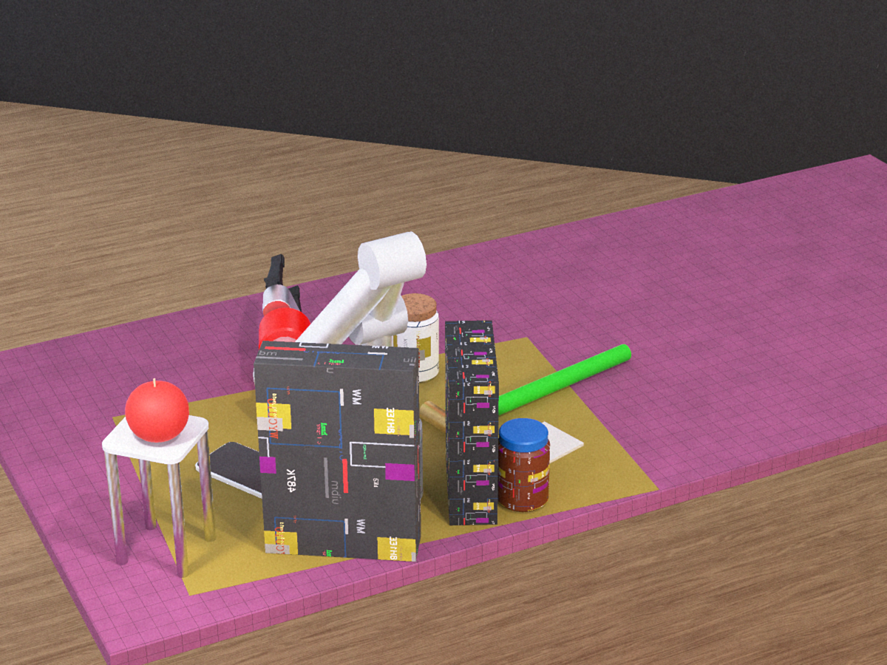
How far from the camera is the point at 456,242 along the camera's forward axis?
5066 millimetres

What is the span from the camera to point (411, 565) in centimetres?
230.0

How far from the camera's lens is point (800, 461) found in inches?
99.79

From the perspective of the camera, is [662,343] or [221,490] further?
[662,343]

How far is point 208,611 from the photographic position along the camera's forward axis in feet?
7.283

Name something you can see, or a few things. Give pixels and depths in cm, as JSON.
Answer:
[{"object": "jar", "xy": [523, 465], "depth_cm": 235.4}]

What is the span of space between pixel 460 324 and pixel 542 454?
197 mm

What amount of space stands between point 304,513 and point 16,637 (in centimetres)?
149.3

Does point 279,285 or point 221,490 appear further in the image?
point 279,285

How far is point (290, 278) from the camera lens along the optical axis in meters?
4.884

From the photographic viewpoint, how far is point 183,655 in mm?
3530

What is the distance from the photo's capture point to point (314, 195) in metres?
5.338

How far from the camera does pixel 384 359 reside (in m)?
2.195

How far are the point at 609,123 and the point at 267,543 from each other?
3.298m

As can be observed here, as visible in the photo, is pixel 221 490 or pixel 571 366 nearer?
pixel 221 490

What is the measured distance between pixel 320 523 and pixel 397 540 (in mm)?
97

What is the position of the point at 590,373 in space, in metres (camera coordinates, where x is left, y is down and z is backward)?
(-0.211, 0.059, -2.680)

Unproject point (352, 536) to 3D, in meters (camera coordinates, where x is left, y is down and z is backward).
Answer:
(0.112, 0.251, -2.295)
